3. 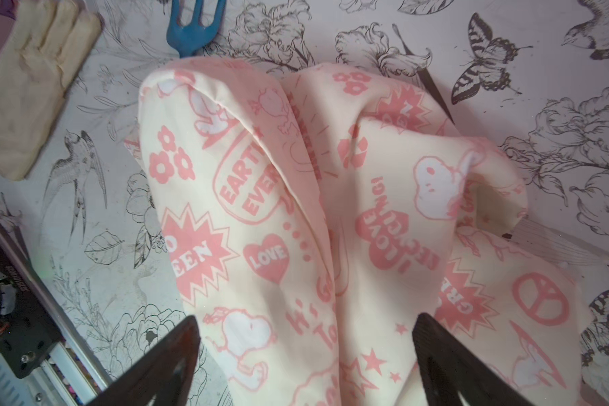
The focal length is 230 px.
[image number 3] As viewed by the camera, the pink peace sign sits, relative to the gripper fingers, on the right.
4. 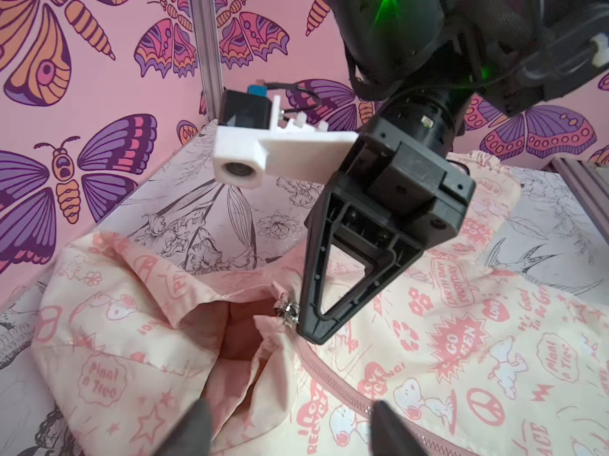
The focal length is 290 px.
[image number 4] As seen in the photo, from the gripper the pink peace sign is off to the right.
